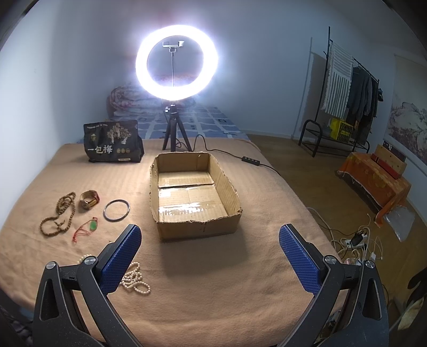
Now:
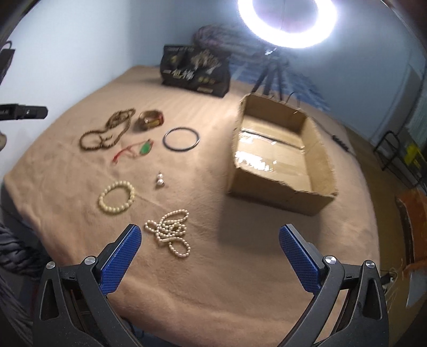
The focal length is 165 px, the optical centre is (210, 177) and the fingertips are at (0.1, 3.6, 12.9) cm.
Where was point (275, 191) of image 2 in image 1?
[190, 228]
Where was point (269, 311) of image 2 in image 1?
[228, 310]
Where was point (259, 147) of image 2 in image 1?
[176, 197]
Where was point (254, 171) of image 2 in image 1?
[172, 219]
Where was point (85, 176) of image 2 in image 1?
[56, 258]
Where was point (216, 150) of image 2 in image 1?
[144, 211]
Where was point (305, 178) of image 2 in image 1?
[220, 206]
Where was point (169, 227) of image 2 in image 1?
[130, 277]
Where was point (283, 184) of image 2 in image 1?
[192, 221]
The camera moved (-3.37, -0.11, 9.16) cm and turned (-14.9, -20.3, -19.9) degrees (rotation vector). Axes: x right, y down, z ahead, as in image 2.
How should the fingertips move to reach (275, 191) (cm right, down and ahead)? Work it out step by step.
Same point in image 1: (190, 228)
Lens distortion: too large to triangulate
Depth ≈ 20.1 cm
Right of the camera ≈ 8.4 cm
Down from the camera ≈ 1.8 cm
From the fingertips = (right, down, depth) - fingertips = (8.4, 1.8, 20.1) - (0.1, 3.6, 12.9) = (8.3, -1.8, 7.2) cm
Between the fingers? no
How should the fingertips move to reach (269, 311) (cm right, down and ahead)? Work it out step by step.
Same point in image 1: (228, 310)
Lens distortion: too large to triangulate
Depth ≈ 14.6 cm
Right of the camera ≈ 7.5 cm
Down from the camera ≈ 17.0 cm
From the fingertips = (right, down, depth) - fingertips = (7.5, 17.0, 14.6) - (0.1, 3.6, 12.9) = (7.4, 13.4, 1.7) cm
Between the fingers? no
